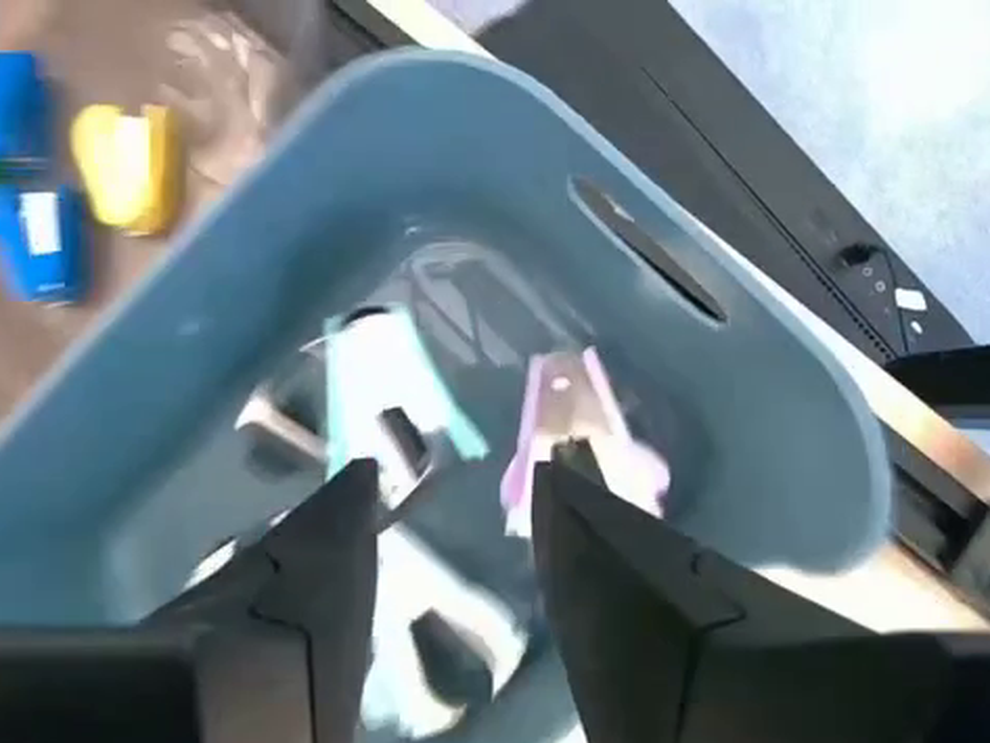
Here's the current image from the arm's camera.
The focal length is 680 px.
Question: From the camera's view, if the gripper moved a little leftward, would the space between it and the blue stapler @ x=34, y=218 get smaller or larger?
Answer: smaller

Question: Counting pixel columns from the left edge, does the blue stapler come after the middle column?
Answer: no

